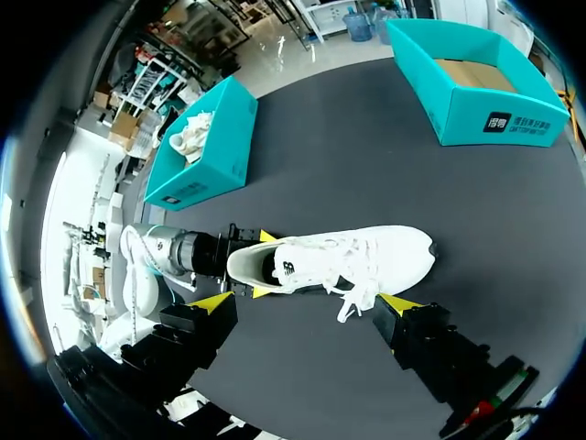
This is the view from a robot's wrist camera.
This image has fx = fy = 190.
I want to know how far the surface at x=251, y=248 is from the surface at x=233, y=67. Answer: Straight-line distance, the surface at x=251, y=248 to the surface at x=233, y=67: 371.6 centimeters.
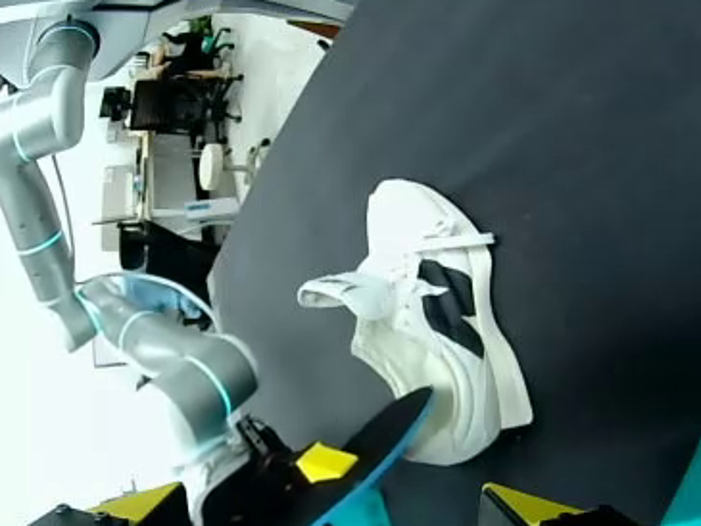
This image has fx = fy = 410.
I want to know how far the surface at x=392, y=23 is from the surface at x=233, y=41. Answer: Straight-line distance, the surface at x=392, y=23 to the surface at x=233, y=41: 405.8 centimeters.
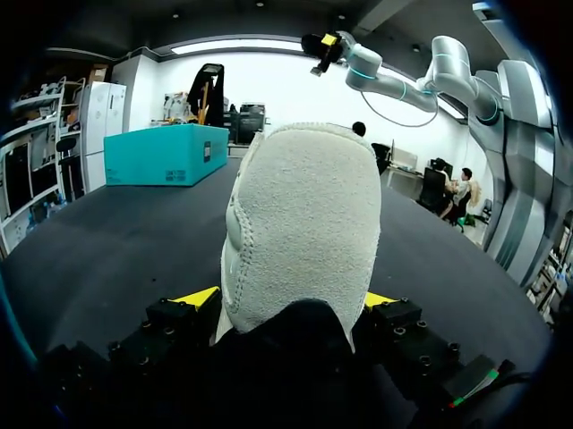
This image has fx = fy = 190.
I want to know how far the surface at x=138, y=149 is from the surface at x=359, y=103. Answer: Straight-line distance, the surface at x=138, y=149 to the surface at x=359, y=103: 343.3 centimeters.
